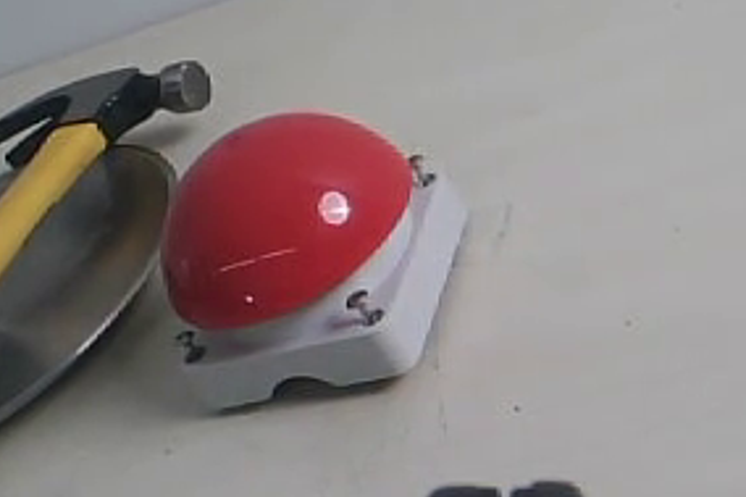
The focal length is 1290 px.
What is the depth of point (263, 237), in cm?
41.0
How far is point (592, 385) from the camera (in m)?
0.38
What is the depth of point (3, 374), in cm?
53.8
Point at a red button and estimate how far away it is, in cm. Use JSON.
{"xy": [295, 198], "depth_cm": 41.1}
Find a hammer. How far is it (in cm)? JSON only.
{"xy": [80, 119], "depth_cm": 57.8}
